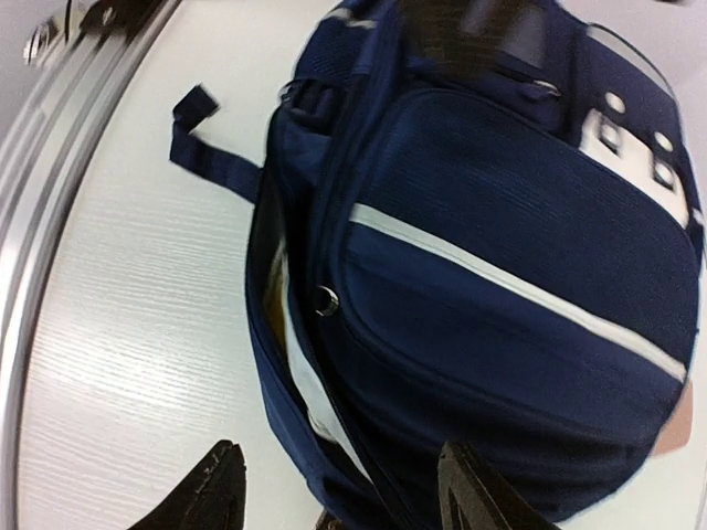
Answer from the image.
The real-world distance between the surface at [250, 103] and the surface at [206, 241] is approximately 5 inches.
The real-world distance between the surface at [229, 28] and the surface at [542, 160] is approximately 12 inches.
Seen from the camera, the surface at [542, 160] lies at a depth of 8 inches.
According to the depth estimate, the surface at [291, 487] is 8 inches from the camera.
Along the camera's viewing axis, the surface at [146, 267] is 9 inches out.
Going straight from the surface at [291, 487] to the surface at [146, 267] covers 7 inches.
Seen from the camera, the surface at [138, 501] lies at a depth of 7 inches.
